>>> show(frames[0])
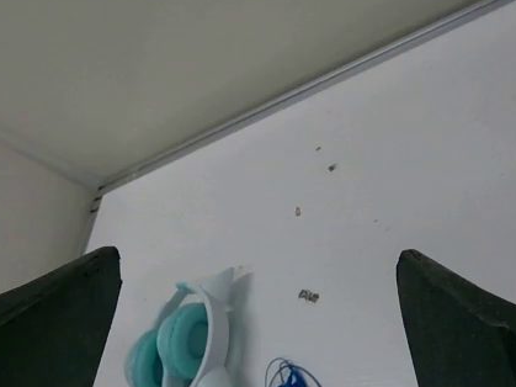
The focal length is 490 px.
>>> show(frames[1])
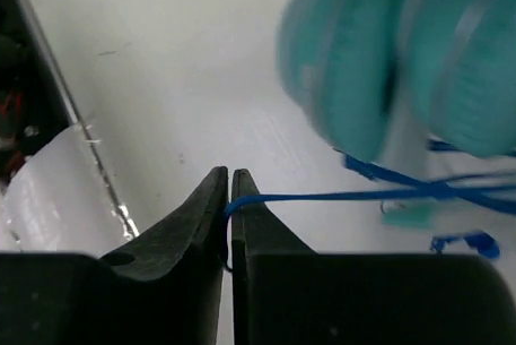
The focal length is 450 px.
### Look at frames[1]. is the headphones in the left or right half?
right

